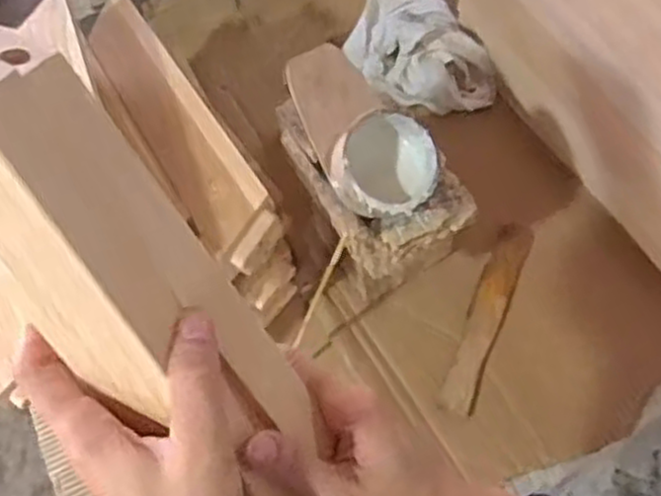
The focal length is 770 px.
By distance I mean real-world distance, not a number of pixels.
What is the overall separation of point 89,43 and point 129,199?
1.396 ft

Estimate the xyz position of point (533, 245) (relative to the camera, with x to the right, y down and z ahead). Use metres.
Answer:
(0.209, -0.002, 0.797)

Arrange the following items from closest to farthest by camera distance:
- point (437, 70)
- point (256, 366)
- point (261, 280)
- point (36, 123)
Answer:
point (36, 123) → point (256, 366) → point (261, 280) → point (437, 70)

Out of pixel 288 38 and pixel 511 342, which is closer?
pixel 511 342

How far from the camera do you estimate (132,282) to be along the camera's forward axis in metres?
0.313

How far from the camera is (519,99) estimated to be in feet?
2.800

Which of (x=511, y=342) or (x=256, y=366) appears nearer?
(x=256, y=366)

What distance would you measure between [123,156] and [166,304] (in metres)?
0.065

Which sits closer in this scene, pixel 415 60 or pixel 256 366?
pixel 256 366

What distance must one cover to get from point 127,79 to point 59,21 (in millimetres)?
75

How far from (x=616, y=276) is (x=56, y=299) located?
0.618m

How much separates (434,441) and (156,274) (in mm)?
465

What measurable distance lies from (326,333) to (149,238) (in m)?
0.446

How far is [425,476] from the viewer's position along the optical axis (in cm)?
37.2

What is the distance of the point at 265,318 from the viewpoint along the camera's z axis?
0.735m

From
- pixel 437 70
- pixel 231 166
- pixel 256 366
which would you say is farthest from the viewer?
pixel 437 70

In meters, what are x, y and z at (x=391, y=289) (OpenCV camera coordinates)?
(0.063, 0.043, 0.785)

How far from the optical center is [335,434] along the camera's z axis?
0.384m

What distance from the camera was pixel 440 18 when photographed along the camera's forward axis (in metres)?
0.879

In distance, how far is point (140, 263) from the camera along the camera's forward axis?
12.62 inches

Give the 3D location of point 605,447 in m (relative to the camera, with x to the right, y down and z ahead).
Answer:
(0.257, 0.186, 0.720)

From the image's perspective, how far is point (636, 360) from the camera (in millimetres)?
754

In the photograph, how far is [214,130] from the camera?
655mm
